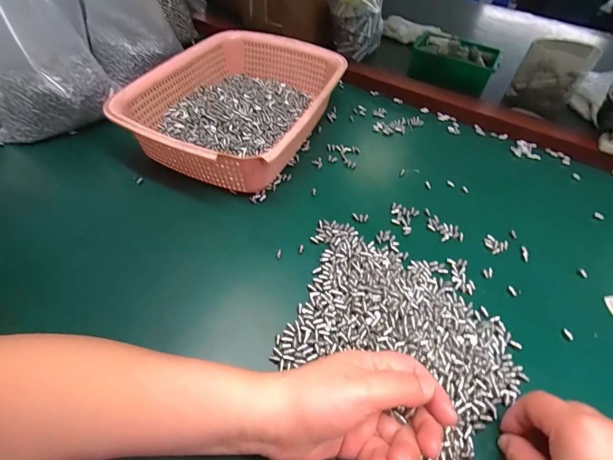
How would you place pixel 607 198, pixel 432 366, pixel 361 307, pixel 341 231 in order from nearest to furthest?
pixel 432 366, pixel 361 307, pixel 341 231, pixel 607 198

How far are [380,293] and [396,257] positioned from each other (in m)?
0.060

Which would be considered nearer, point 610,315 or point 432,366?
point 432,366

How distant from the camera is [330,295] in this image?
1.061ft

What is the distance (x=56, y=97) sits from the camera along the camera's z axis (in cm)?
39.4

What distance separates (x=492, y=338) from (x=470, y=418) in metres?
0.078

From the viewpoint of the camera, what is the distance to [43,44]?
14.91 inches

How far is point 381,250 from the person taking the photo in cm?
36.3

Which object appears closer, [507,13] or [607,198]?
[607,198]

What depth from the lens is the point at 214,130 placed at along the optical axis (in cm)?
43.3

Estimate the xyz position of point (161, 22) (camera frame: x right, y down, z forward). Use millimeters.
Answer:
(-206, -295, 476)

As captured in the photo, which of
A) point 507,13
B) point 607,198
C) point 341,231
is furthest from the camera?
point 507,13

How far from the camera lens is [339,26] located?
61.9 cm

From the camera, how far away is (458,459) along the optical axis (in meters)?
0.244

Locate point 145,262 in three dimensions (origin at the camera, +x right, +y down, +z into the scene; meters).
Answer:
(-0.414, 0.083, 0.864)

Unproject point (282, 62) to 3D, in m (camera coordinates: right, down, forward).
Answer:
(-0.038, -0.269, 0.538)

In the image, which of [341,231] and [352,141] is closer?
[341,231]

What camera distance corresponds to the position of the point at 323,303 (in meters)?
0.316

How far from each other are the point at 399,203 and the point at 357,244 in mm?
89

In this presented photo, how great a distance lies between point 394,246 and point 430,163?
0.168 meters

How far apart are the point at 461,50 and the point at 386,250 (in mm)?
450

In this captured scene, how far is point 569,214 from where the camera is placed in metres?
0.423

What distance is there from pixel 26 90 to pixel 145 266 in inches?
21.57
